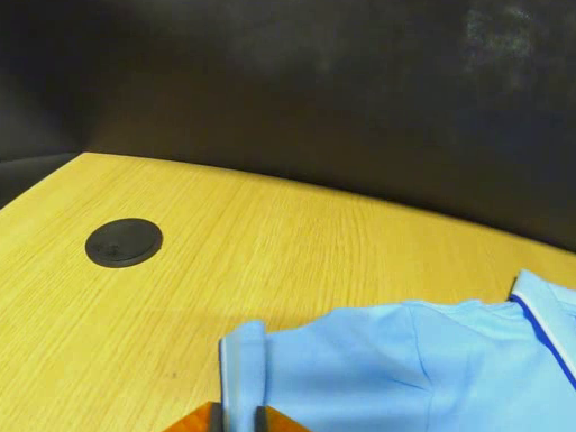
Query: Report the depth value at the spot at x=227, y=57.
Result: roughly 24.3 centimetres
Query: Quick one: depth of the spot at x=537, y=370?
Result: roughly 16.5 centimetres
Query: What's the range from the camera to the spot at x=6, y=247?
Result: roughly 18.5 centimetres
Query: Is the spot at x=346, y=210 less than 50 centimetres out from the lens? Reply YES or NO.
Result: YES
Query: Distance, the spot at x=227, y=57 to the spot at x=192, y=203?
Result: roughly 12.9 centimetres
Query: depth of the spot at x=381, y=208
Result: roughly 29.1 centimetres
